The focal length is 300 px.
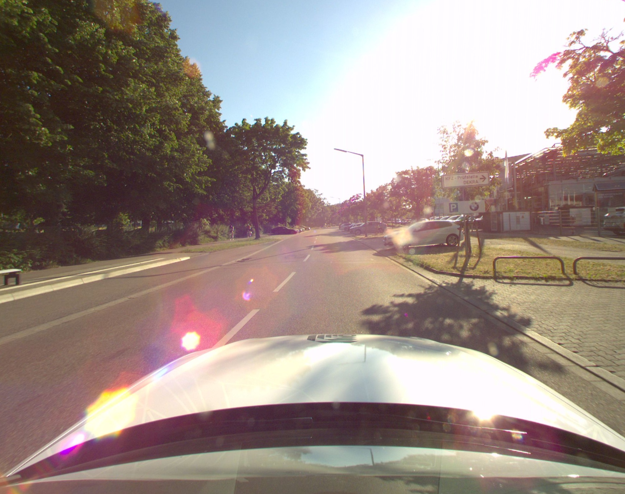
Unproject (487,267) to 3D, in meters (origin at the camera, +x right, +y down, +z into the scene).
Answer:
(5.24, 0.60, 8.75)

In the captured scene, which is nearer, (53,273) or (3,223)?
(53,273)

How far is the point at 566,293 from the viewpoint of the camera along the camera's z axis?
18.8 ft

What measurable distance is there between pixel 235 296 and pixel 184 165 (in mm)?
12372

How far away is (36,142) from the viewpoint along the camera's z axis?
10602mm

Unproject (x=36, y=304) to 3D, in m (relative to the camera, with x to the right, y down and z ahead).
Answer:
(-6.34, 1.28, 7.41)

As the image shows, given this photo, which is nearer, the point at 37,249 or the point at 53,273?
the point at 53,273

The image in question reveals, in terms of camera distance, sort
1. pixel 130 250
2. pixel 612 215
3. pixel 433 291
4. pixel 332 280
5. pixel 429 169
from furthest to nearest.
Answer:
pixel 429 169
pixel 130 250
pixel 612 215
pixel 332 280
pixel 433 291

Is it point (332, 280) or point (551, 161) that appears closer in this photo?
point (332, 280)

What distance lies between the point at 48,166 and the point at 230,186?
14.5 metres

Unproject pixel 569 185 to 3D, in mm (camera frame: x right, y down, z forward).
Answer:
(28202, -6672, 30976)

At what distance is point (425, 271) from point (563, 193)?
31.8 meters

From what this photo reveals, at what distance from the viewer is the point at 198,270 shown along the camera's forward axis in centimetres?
1262

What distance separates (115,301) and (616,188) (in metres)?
41.5

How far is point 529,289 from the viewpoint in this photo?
20.6ft

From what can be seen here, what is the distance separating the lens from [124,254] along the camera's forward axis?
18.6m

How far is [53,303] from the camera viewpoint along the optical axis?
7.51 metres

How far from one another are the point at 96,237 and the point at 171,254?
3.82 meters

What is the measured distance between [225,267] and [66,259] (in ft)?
25.9

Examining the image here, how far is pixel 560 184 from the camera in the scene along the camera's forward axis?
30.1m

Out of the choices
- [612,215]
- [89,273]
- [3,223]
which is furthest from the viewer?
[612,215]

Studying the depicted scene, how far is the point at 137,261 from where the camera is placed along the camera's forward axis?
1504 centimetres

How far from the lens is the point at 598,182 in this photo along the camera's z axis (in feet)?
95.1
